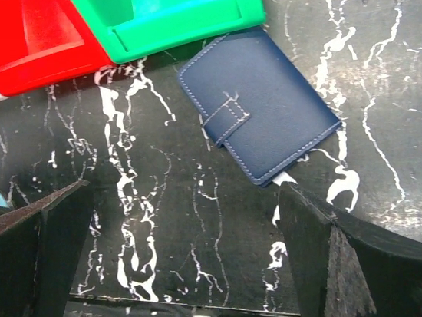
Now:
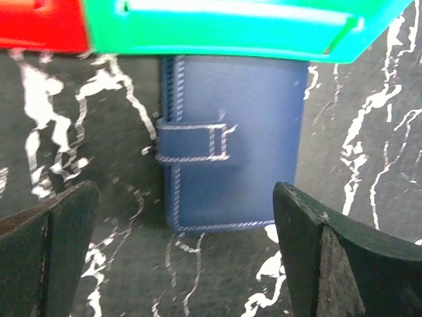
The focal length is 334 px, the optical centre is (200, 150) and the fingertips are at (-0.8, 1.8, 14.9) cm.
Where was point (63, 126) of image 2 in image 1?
[120, 116]
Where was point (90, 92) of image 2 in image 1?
[132, 93]
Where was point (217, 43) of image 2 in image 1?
[171, 35]
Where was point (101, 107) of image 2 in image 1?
[139, 101]
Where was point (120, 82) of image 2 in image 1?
[146, 83]
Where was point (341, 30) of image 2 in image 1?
out of view
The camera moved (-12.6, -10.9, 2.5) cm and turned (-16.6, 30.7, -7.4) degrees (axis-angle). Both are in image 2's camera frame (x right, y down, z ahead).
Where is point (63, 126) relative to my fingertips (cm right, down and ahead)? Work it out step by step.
Match in image 1: (120, 116)
Lens distortion: small
With the camera's turn undone = (120, 116) rotated by (16.6, -30.7, 7.4) degrees = (-132, -55)
Shift in x = -132 - 63 = -195 px
Pixels from centre = -132 - 200 = -332 px
Depth = (focal length · move right - pixels from centre · move ahead) / shift = (334 · (-12.6) - (-332) · 2.5) / (-195) = (-4208.4 - (-830)) / (-195) = -3378.4 / (-195) = 17.3 cm
Right of the camera = (x - centre x) · depth / focal length = (63 - 200) · 17.3 / 334 = -7.1 cm
Down from the camera = (y - centre y) · depth / focal length = (126 - 150) · 17.3 / 334 = -1.2 cm
From the fingertips = (right, down, depth) - fingertips = (-7.1, -1.2, 17.3) - (-0.8, 1.8, 14.9) = (-6.3, -3.0, 2.4) cm
Between the fingers? no
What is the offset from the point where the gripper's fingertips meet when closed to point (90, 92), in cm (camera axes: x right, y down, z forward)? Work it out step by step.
Match in image 1: (132, 93)
Lens distortion: small
With the camera's turn undone = (132, 93) rotated by (16.6, -30.7, 7.4) degrees = (-109, -86)
Shift in x = -109 - 90 = -199 px
Pixels from centre = -109 - 200 = -309 px
Depth = (focal length · move right - pixels from centre · move ahead) / shift = (334 · (-12.6) - (-309) · 2.5) / (-199) = (-4208.4 - (-772.5)) / (-199) = -3435.9 / (-199) = 17.3 cm
Right of the camera = (x - centre x) · depth / focal length = (90 - 200) · 17.3 / 334 = -5.7 cm
Down from the camera = (y - centre y) · depth / focal length = (92 - 150) · 17.3 / 334 = -3.0 cm
From the fingertips = (right, down, depth) - fingertips = (-5.7, -3.0, 17.3) - (-0.8, 1.8, 14.9) = (-4.9, -4.8, 2.4) cm
Between the fingers? no
